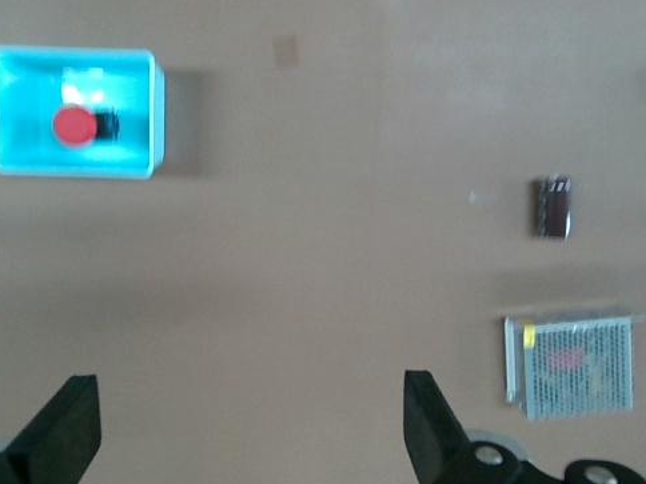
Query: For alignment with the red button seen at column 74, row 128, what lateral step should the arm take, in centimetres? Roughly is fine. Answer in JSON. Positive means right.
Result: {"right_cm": -18}
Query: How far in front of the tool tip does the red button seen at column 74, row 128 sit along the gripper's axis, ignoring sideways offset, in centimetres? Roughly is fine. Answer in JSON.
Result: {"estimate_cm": 29}
